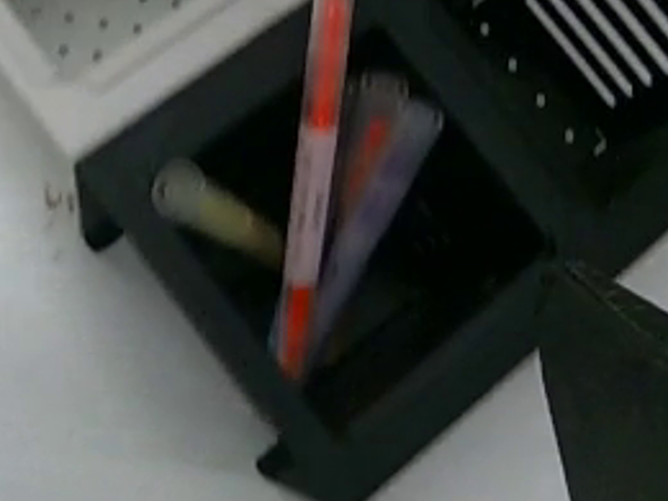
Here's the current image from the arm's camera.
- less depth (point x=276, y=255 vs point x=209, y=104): point x=209, y=104
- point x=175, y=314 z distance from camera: 14 inches
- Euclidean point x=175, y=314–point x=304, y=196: 5 inches
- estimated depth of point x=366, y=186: 11 inches
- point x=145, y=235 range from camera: 9 inches
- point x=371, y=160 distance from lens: 11 inches
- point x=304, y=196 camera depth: 10 inches
